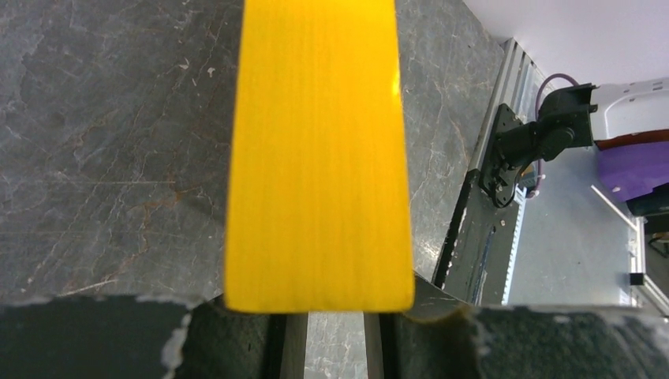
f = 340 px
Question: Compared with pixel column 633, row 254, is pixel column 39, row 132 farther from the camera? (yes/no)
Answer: No

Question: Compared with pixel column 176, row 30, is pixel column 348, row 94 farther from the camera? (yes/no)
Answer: No

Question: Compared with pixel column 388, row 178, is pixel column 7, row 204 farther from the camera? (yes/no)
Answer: Yes

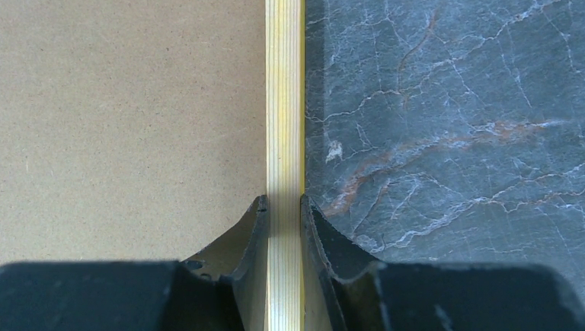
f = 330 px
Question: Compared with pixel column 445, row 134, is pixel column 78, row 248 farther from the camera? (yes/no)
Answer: Yes

